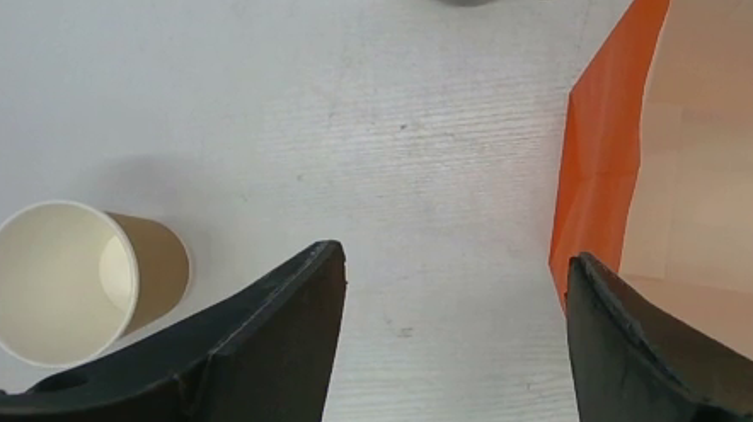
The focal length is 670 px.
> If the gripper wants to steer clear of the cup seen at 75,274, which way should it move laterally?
right
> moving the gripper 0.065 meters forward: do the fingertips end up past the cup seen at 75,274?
no
